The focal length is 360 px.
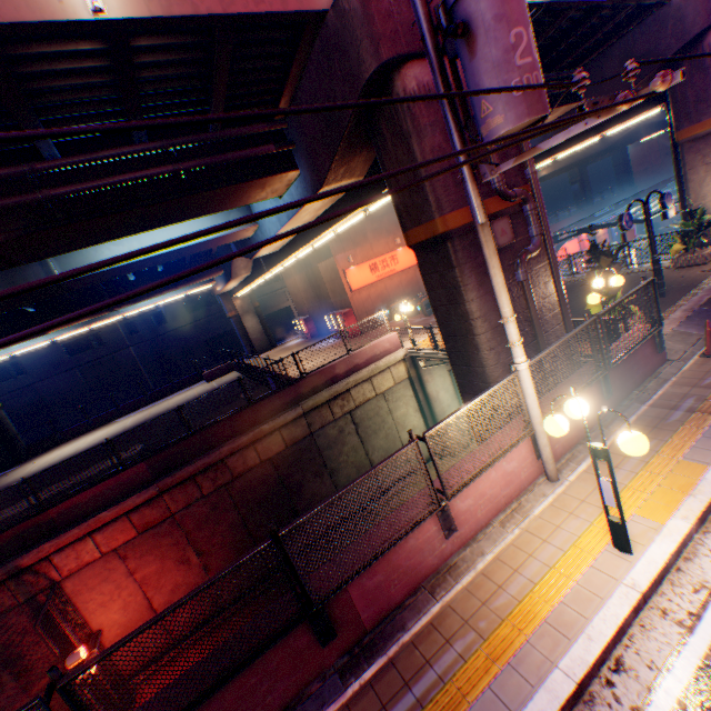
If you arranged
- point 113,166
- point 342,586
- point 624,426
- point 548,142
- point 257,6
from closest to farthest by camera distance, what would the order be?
point 548,142
point 342,586
point 257,6
point 624,426
point 113,166

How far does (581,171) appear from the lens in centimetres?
5847

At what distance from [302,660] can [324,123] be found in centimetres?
989

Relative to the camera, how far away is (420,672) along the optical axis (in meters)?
4.35

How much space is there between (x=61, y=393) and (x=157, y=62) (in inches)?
1679

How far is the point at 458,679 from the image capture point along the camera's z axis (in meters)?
4.14

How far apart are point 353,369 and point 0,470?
99.1 ft

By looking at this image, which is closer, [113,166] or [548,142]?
[548,142]

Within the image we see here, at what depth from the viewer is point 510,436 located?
21.1 feet

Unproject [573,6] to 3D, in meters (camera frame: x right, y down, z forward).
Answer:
(6.22, -9.95, 10.12)

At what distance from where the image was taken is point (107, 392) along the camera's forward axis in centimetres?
3953

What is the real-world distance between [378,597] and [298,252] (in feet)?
48.0

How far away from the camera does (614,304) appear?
7215 millimetres

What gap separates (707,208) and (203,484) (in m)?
22.7

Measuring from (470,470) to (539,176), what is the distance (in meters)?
56.2

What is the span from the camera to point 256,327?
3556 cm

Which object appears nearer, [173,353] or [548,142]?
[548,142]

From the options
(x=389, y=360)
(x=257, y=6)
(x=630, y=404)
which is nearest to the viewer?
(x=257, y=6)

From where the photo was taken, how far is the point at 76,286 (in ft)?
43.1

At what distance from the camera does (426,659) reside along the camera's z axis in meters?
4.46

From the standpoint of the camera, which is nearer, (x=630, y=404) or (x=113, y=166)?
(x=630, y=404)

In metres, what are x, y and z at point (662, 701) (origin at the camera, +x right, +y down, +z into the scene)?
(3.05, 3.43, 3.53)

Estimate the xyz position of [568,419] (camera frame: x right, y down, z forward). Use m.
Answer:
(4.15, 1.25, 6.94)
